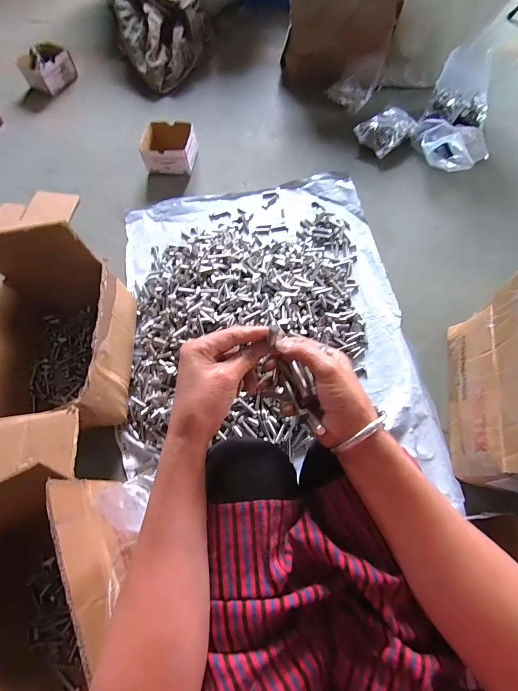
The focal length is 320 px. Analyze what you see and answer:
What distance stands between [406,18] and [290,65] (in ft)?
1.340

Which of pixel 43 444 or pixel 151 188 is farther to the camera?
pixel 151 188

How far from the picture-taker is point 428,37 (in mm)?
1069

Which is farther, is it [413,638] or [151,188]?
[151,188]

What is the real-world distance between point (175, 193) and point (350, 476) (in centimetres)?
103.9

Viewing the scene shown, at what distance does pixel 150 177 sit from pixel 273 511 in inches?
44.64

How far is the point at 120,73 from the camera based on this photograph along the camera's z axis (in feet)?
4.271

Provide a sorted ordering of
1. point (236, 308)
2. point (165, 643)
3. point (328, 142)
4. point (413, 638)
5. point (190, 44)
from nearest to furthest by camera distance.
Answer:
point (165, 643), point (413, 638), point (236, 308), point (328, 142), point (190, 44)

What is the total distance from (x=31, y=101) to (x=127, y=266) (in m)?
0.979

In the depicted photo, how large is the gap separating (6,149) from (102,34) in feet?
2.268

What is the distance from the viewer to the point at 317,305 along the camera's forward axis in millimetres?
781

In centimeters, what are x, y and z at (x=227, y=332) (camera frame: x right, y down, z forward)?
(-2.9, -1.2, 29.7)

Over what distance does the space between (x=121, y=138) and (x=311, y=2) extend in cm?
76.2

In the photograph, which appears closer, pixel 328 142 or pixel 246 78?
pixel 328 142

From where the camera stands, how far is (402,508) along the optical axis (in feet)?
0.844

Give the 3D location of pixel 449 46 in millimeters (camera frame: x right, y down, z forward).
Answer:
(621, -972, 1038)

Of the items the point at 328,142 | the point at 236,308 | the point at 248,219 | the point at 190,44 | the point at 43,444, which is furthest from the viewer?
the point at 190,44

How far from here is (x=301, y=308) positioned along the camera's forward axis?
30.15 inches

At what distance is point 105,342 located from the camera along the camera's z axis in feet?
2.152

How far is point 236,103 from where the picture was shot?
1.203m

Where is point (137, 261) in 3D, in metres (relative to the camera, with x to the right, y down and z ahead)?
(-0.353, -0.245, 0.926)

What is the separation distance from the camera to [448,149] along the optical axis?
0.990m

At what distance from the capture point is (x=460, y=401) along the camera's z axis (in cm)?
66.2
